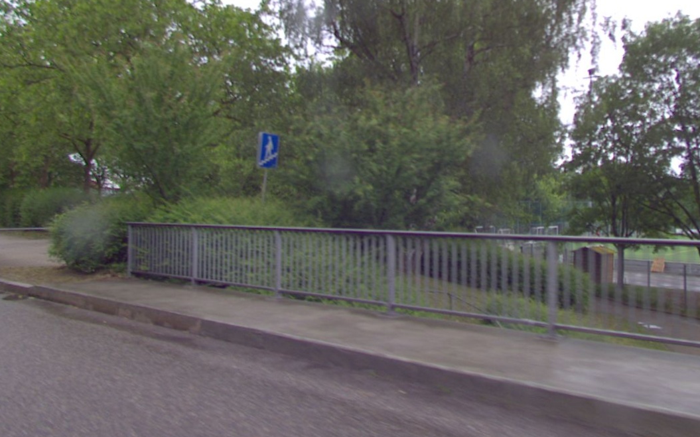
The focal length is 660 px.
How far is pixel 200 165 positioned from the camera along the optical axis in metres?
12.6

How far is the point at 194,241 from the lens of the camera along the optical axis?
1147 cm

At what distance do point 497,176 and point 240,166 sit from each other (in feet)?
23.8

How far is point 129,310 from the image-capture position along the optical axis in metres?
12.4

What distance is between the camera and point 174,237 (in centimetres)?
1128

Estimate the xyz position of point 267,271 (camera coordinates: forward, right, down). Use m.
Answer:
(11.61, -1.41, 0.89)

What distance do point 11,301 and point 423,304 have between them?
7.31m

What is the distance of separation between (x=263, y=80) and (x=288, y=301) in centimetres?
946

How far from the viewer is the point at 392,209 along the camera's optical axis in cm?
1261

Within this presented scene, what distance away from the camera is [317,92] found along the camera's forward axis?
19.8 meters

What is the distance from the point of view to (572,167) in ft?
117

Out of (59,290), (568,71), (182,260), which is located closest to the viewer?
(182,260)

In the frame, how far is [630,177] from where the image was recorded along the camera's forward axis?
111ft

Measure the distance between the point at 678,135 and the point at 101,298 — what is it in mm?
25019

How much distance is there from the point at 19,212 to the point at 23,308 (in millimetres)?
30794

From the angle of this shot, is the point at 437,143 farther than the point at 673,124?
No

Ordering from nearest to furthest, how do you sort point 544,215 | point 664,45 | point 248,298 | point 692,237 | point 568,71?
point 248,298 → point 568,71 → point 664,45 → point 692,237 → point 544,215

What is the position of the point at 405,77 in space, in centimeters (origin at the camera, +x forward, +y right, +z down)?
(1936, 164, -406)

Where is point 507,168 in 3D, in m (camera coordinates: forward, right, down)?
(19.29, 4.67, -1.44)

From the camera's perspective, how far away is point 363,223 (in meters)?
13.6

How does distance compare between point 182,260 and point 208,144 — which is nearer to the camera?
point 182,260

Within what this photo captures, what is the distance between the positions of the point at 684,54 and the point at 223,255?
72.3ft

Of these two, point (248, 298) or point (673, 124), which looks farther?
point (673, 124)
